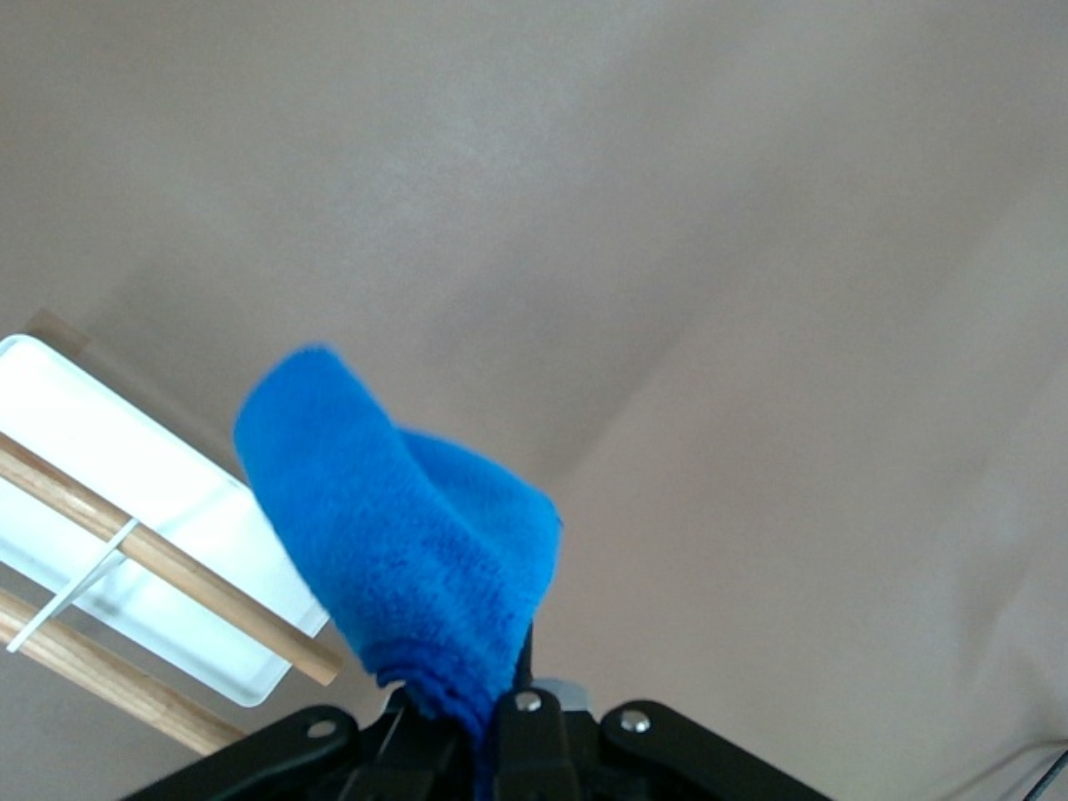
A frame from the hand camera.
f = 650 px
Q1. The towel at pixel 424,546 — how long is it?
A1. approximately 7.9 cm

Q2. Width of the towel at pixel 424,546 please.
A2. approximately 4.5 cm

